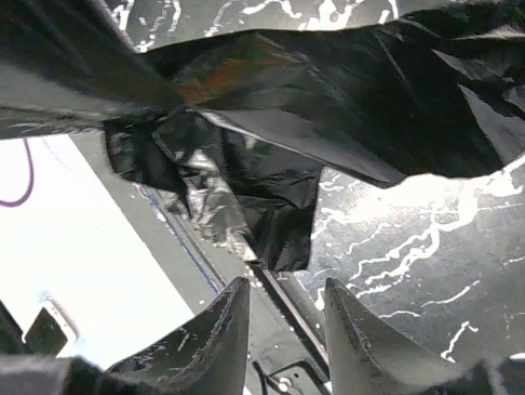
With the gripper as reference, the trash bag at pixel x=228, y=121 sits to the left.
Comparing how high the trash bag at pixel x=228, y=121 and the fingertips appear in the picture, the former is higher.
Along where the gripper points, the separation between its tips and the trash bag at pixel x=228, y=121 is 1.3 in.
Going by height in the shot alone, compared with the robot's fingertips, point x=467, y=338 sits lower.
